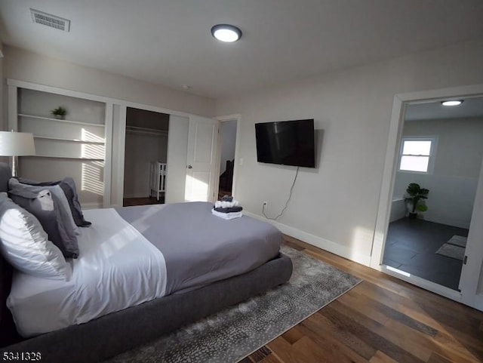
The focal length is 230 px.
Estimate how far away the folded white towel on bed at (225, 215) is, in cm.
250.7
